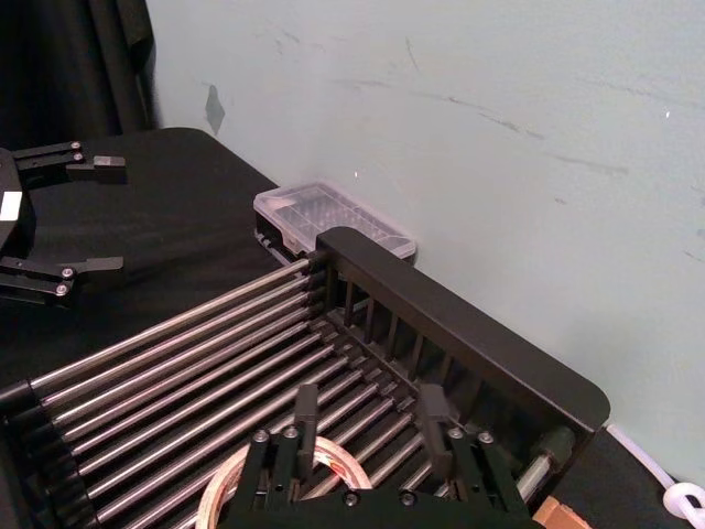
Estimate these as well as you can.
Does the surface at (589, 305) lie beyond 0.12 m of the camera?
Yes.
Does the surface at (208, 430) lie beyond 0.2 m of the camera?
Yes.
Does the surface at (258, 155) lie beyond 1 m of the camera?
No.
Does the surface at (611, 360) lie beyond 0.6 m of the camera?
No.
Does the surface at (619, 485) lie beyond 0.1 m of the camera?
Yes.
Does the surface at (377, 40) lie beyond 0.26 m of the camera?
Yes.
